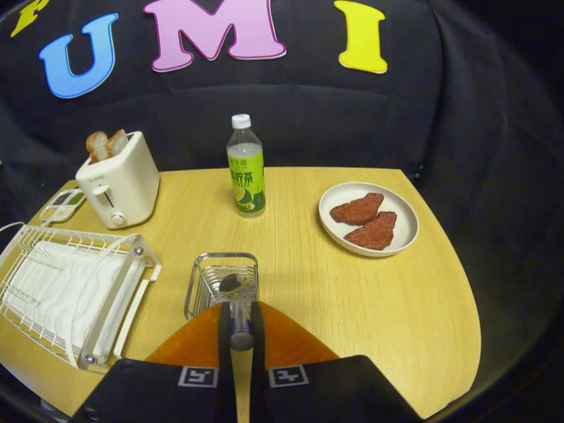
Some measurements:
I need to know: is the white toaster near (x=122, y=182) nearer the camera than the orange plate near (x=296, y=348) is? (yes/no)
no

Which is the far one, the spot at (x=333, y=98) or the green-labelled bottle near (x=247, y=172)? Reply in plain English.
Between the spot at (x=333, y=98) and the green-labelled bottle near (x=247, y=172), the more distant from the lens is the spot at (x=333, y=98).

Is the white plate near (x=403, y=213) less than 90 cm away from where the picture was taken? (yes/no)
yes

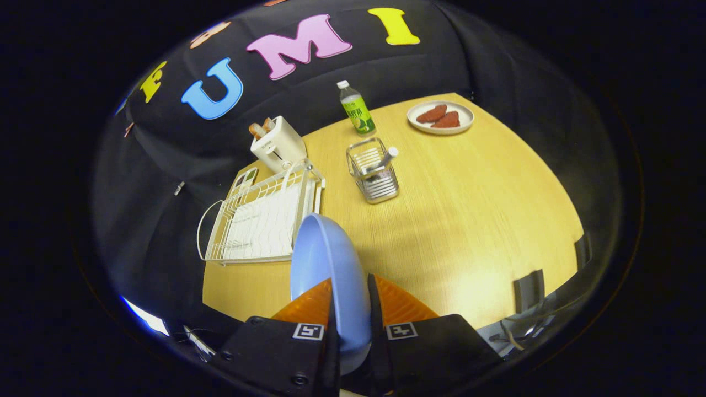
I need to know: is the basket near (x=373, y=171) nearer the camera than the rack near (x=259, y=220) is? (yes/no)
yes

Which is the far one, the spot at (x=472, y=170) or the table near (x=468, y=220)? Reply in plain English.
Between the spot at (x=472, y=170) and the table near (x=468, y=220), the more distant from the lens is the spot at (x=472, y=170).

Is the spot at (x=479, y=278) less than 37 cm away from where the picture was taken? (yes/no)
yes

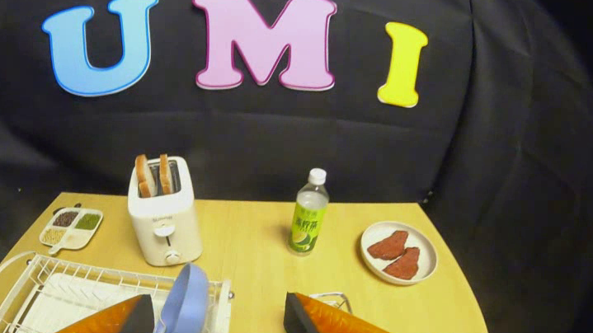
I need to know: is the white toaster near (x=164, y=214) nearer the camera than the green-labelled bottle near (x=309, y=214) is? (yes/no)
yes

Is the spot at (x=394, y=130) less than 200 cm away from where the picture was taken? (yes/no)
yes

